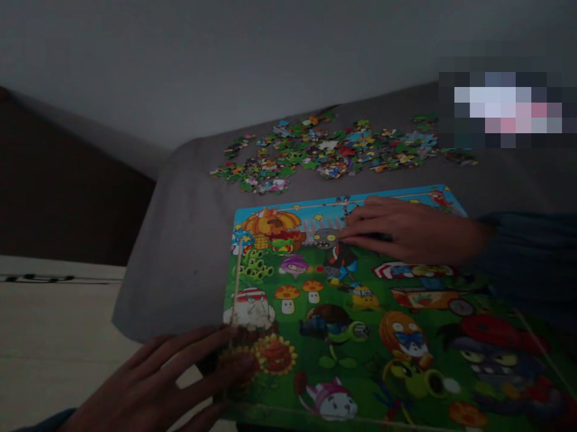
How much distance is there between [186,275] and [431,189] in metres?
0.368

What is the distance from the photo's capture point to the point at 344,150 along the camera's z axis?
32.7cm

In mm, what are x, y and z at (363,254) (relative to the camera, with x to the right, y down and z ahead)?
(90, 62, 234)

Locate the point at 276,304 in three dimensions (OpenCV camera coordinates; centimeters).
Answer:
(-1.5, 13.8, 22.2)

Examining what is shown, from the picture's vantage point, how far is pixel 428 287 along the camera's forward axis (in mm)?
201

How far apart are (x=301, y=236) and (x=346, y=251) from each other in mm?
62

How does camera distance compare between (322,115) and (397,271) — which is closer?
(397,271)

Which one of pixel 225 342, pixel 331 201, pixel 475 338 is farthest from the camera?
pixel 331 201

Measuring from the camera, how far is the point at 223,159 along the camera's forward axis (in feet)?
1.284

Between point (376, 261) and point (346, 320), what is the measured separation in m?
0.089

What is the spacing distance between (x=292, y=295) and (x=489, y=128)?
42.3cm

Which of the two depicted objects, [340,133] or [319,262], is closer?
[319,262]

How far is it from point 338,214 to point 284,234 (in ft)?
0.274

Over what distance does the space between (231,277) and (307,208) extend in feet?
0.544

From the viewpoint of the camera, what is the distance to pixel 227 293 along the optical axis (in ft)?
0.788

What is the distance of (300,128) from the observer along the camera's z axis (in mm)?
383

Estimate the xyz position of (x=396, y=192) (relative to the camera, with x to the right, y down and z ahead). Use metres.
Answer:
(0.148, -0.042, 0.270)

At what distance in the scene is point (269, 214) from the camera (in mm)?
296

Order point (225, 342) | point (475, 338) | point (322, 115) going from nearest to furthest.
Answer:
point (475, 338) → point (225, 342) → point (322, 115)

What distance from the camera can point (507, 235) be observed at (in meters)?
0.150

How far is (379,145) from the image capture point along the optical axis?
12.38 inches

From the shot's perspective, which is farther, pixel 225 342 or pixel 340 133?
pixel 340 133

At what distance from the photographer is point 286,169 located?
1.122 feet
